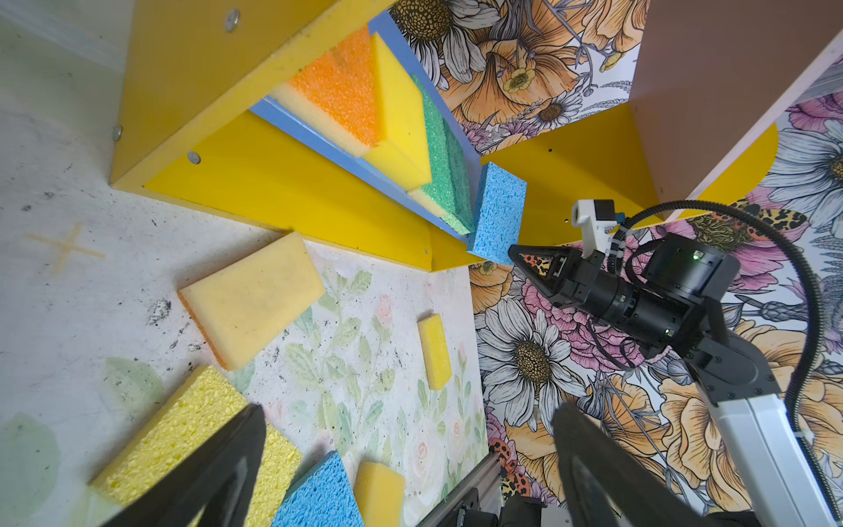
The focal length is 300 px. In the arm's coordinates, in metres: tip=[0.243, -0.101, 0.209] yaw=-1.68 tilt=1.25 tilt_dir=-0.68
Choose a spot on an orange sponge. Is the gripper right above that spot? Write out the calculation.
Orange sponge: pixel (329, 94)
Spot straight below the gripper: (130, 419)
Gap right in the picture ≈ -0.023 m (measured parallel to the ground, though from here the point appears right of the landing spot)
Gap up in the picture ≈ 0.142 m
Picture right, in the arm's axes = (cos(yaw), sin(yaw)) = (cos(-1.68), sin(-1.68)) = (-0.109, -0.994)
Picture up, in the arm's axes = (-sin(yaw), cos(yaw)) = (0.994, -0.109)
Move = gap right · picture right + gap up · picture up = -0.023 · (-0.109, -0.994) + 0.142 · (0.994, -0.109) = (0.144, 0.007) m
New position = tip + move = (0.243, -0.101) + (0.144, 0.007) = (0.387, -0.094) m
Distance to move = √(0.144² + 0.007²) = 0.144 m
Lined up (within 0.02 m)? 0.144 ≥ 0.02, so no
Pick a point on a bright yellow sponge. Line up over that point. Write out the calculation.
Bright yellow sponge: pixel (399, 156)
Spot straight below the gripper: (130, 419)
Gap right in the picture ≈ 0.042 m
Gap up in the picture ≈ 0.155 m
Picture right, in the arm's axes = (cos(yaw), sin(yaw)) = (cos(-1.68), sin(-1.68)) = (-0.109, -0.994)
Picture up, in the arm's axes = (-sin(yaw), cos(yaw)) = (0.994, -0.109)
Move = gap right · picture right + gap up · picture up = 0.042 · (-0.109, -0.994) + 0.155 · (0.994, -0.109) = (0.149, -0.059) m
New position = tip + move = (0.243, -0.101) + (0.149, -0.059) = (0.392, -0.160) m
Distance to move = √(0.149² + (-0.059)²) = 0.160 m
Lined up before moving (within 0.02 m)? 0.160 ≥ 0.02, so no
